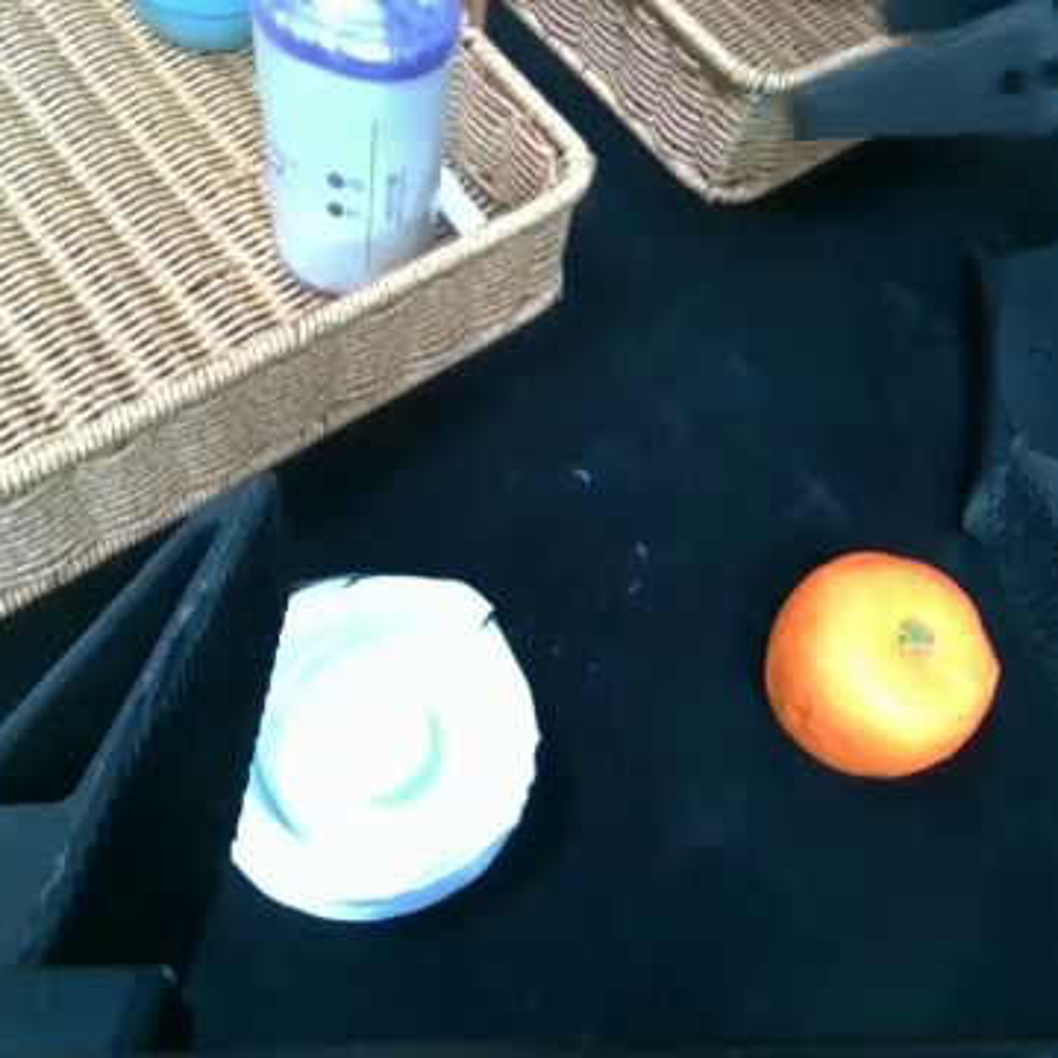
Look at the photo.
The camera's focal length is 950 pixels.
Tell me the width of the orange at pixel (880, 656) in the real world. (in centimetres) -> Around 7.2 centimetres
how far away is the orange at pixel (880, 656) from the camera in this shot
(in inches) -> Around 11.9 inches
